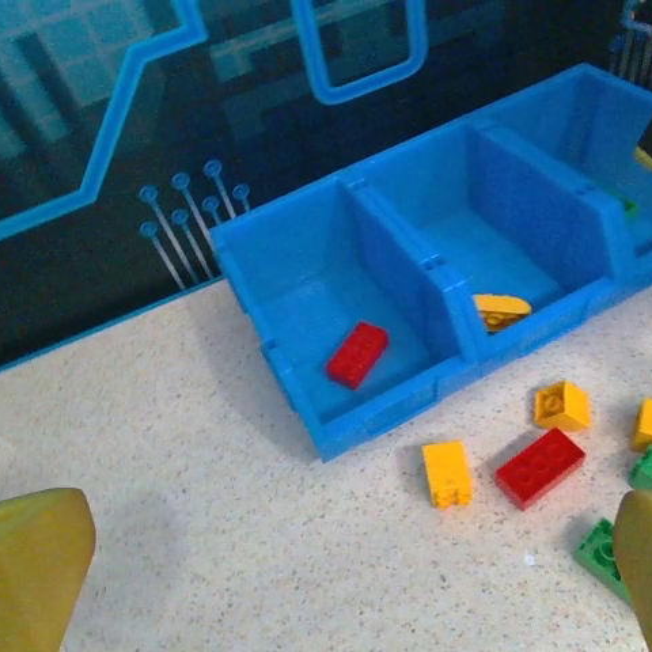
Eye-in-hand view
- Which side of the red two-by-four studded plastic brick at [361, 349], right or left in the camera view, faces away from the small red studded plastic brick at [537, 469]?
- Left
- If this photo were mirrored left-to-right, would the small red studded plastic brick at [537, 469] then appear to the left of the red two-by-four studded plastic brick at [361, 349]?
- Yes
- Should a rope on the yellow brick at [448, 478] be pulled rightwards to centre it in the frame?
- No
